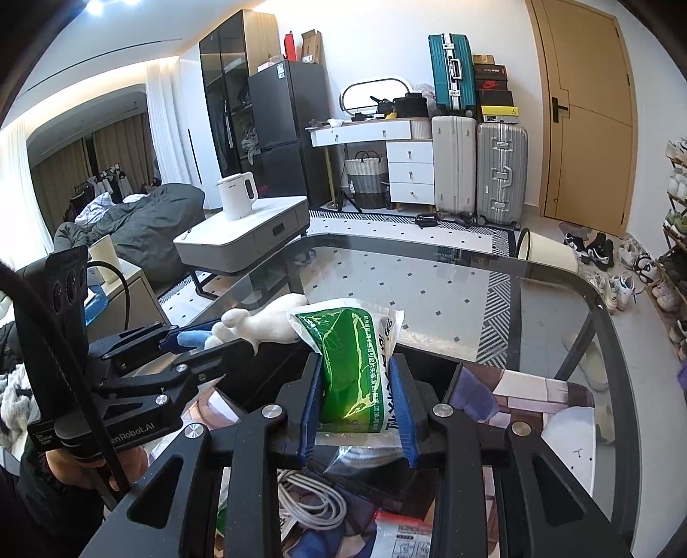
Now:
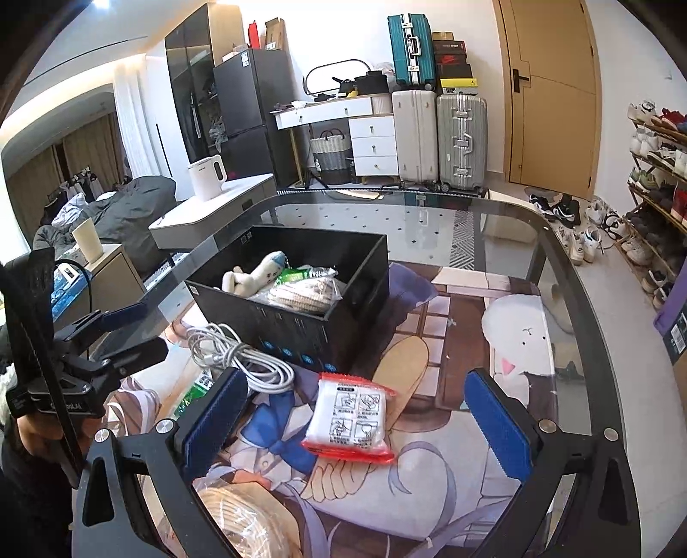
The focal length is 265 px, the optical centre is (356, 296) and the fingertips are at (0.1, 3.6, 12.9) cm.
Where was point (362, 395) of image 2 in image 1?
[421, 543]
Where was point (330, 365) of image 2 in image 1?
[388, 500]
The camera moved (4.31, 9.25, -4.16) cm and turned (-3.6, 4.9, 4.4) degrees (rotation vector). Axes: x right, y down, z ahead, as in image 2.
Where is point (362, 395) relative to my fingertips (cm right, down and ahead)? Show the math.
In image 1: (421, 543)
Lens distortion: too large to triangulate
Depth ≈ 17.6 cm
Right of the camera ≈ 0.4 cm
Down from the camera ≈ 6.9 cm
Offset = (right, down, depth) - fingertips = (0.4, 6.9, 17.6) - (0.1, 3.6, 12.9) = (0.3, 3.3, 4.7) cm
Is that point where the fingertips would close? no
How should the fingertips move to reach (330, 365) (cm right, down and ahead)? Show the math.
In image 1: (388, 500)
Lens distortion: too large to triangulate
Depth ≈ 20.2 cm
Right of the camera = (x - centre x) · depth / focal length = (330 - 356) · 20.2 / 265 = -2.0 cm
Down from the camera = (y - centre y) · depth / focal length = (365 - 296) · 20.2 / 265 = 5.3 cm
Offset = (right, down, depth) - fingertips = (-2.0, 5.3, 20.2) - (0.1, 3.6, 12.9) = (-2.1, 1.7, 7.3) cm
Is that point where the fingertips would close? no
